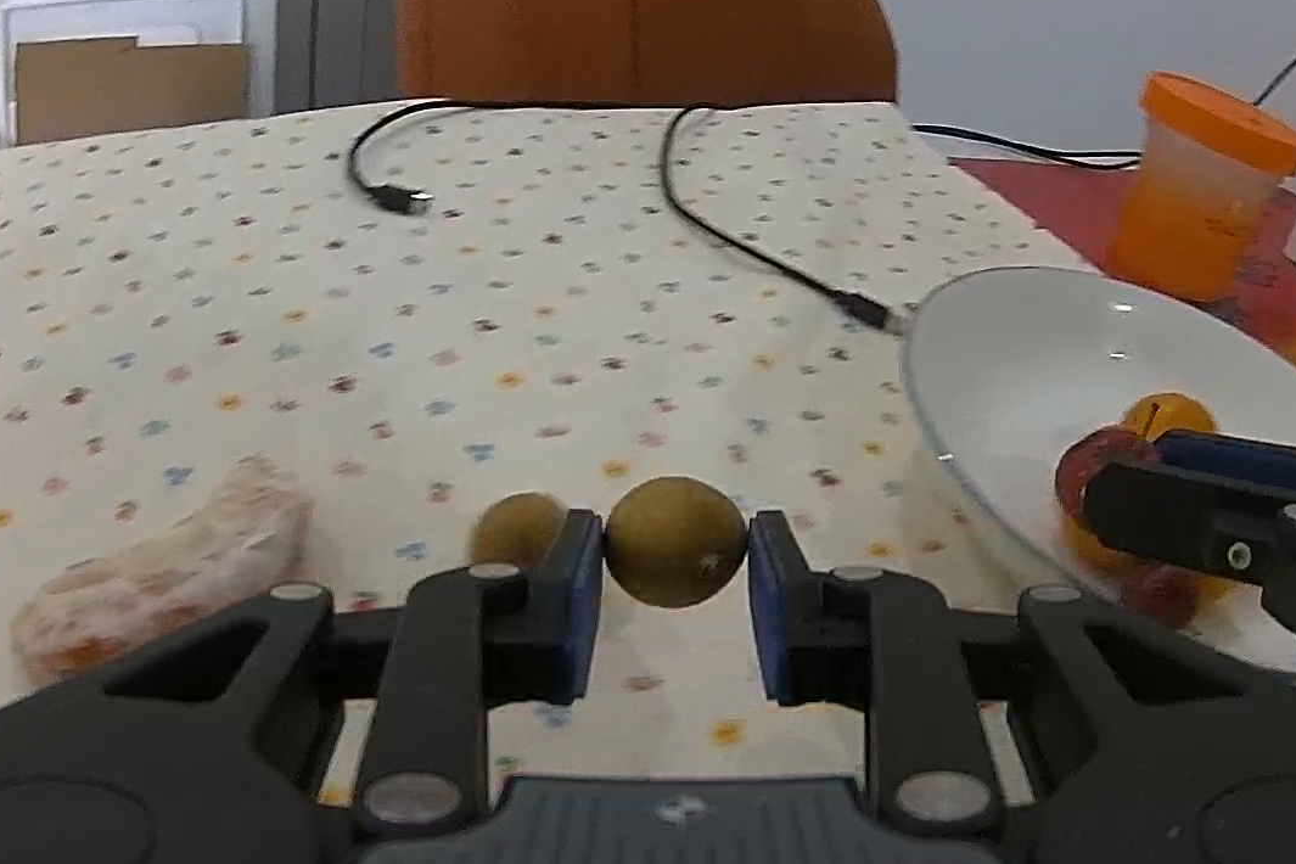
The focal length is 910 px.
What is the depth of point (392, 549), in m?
0.219
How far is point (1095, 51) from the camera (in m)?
1.010
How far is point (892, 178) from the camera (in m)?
0.510
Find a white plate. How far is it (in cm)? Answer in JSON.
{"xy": [1016, 359], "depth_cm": 31.7}
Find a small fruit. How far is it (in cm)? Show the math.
Pixel: (678, 536)
Edge pixels: (630, 592), (715, 491)
Span in the image = √((715 - 630)² + (592 - 491)²) = 132 px
Real span ≈ 2.2 cm
Depth = focal length × real span / span in the image = 910 × 2.2 / 132 = 15.2 cm
